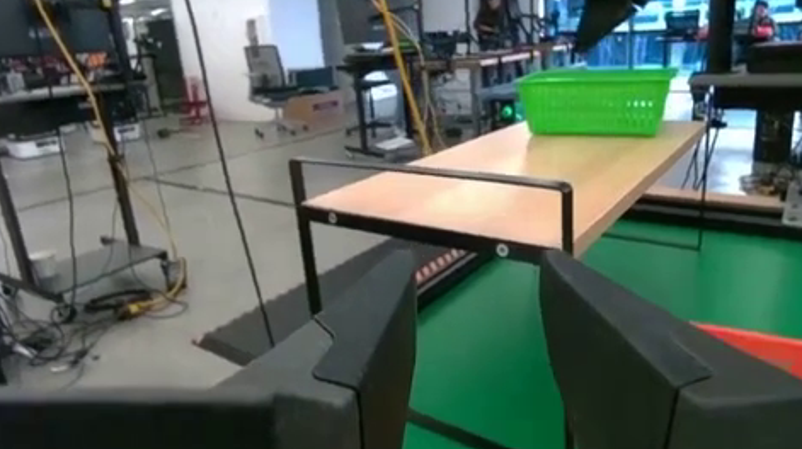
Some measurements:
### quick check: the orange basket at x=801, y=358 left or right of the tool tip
right

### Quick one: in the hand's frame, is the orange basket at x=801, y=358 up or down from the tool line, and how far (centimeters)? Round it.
Shift 15 cm down.

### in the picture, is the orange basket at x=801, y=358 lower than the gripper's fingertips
Yes.

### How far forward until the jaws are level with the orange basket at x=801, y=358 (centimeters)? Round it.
About 18 cm along the axis.

